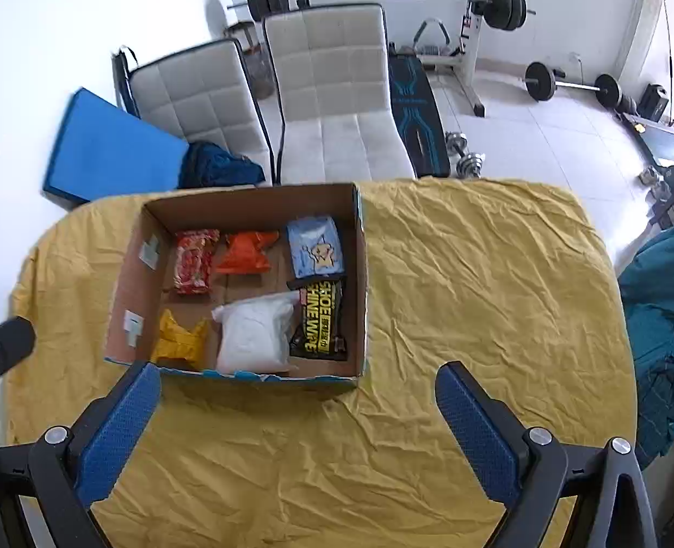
The point at [353, 234] has a depth from the camera of 19.6 inches.
The distance from the camera to the point at [154, 307] is 18.4 inches.
Depth comparison of the point at [426, 229] and the point at [334, 541]: the farther is the point at [426, 229].
Of the point at [158, 29] and the point at [178, 529], the one with the larger depth is the point at [158, 29].
From where the picture was taken, the point at [223, 474] is about 14.7 inches away.
